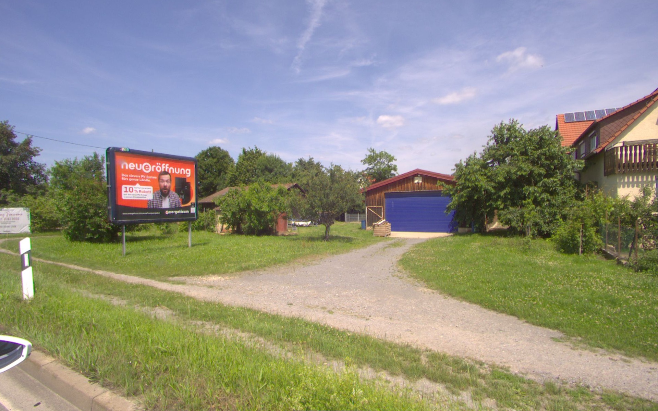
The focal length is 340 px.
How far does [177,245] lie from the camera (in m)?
16.9

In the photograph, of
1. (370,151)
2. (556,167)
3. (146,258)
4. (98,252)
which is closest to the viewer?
(146,258)

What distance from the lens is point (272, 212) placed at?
2082 centimetres

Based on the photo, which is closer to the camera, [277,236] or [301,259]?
[301,259]

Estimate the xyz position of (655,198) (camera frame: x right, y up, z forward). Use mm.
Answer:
(14138, 540, 14570)

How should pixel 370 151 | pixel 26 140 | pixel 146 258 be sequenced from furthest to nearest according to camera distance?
pixel 370 151 → pixel 26 140 → pixel 146 258

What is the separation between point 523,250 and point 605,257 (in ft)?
9.39

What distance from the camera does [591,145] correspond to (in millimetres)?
20659

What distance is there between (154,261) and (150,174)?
161 inches

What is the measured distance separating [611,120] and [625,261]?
11.5m

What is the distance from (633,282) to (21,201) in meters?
34.1

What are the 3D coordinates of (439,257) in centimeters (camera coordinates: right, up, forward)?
(410, -163, 1255)

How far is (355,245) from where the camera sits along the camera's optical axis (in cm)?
1840

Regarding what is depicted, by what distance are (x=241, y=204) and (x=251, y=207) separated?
2353 millimetres

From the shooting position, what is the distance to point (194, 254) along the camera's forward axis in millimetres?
13302

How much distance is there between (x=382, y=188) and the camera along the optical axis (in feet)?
94.6

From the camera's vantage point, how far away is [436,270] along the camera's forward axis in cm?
994

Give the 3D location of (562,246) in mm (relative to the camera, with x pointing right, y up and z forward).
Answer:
(9438, -1353, 13618)

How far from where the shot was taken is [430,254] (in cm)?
1333

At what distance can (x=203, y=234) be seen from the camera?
2299 centimetres

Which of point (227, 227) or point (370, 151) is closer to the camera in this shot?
point (227, 227)

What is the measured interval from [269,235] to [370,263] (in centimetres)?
1198

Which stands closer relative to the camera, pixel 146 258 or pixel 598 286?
pixel 598 286
